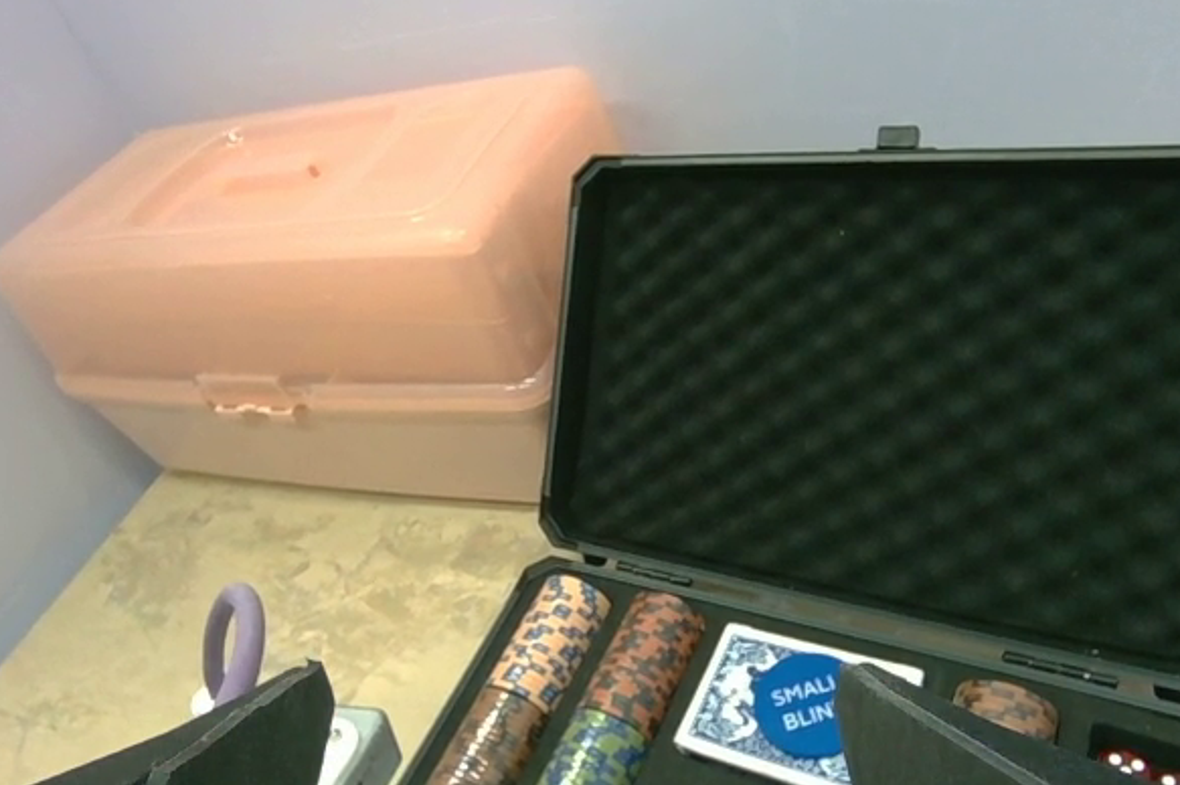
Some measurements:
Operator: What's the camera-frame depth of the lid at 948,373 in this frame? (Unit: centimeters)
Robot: 39.6
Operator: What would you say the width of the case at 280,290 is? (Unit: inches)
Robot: 10.5
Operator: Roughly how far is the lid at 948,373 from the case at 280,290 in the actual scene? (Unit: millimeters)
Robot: 361
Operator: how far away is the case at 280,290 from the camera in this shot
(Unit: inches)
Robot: 19.8
